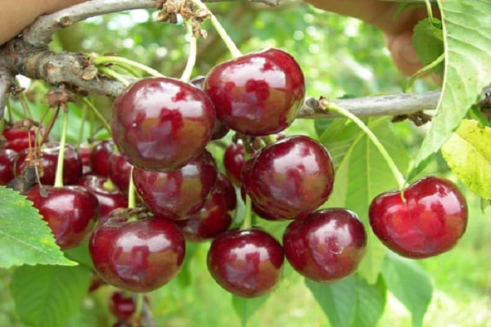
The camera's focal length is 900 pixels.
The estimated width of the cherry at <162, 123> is 2.4 centimeters.
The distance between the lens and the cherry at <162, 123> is 20.8 centimeters.
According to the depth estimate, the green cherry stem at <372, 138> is 23.7 centimeters from the camera.
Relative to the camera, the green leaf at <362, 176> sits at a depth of 30.0 centimeters.
